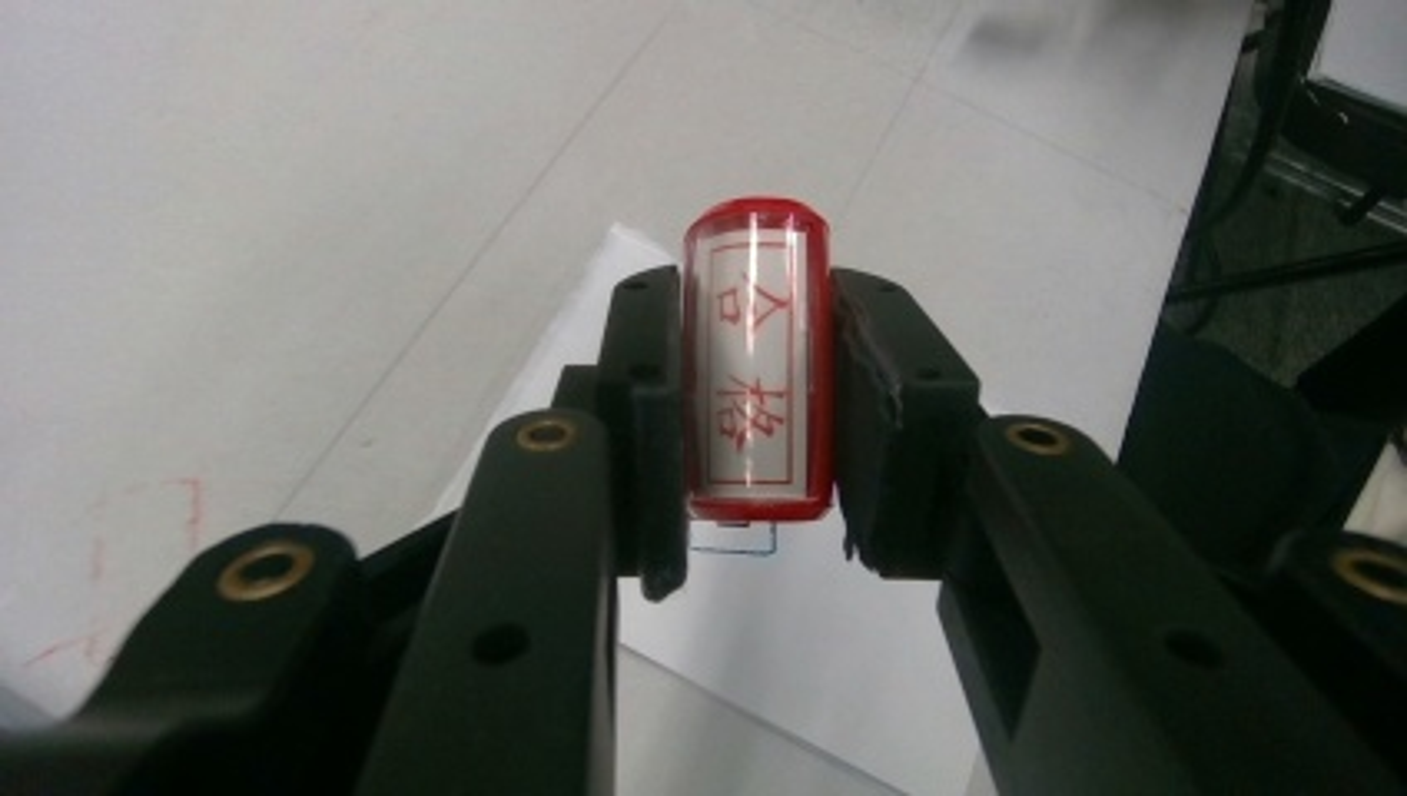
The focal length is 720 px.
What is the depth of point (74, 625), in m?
0.175
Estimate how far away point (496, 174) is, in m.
0.233
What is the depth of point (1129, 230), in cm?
25.0
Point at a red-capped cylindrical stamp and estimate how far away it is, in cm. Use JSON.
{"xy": [754, 243], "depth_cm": 10.5}
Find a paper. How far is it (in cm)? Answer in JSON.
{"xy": [808, 638], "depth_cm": 18.9}
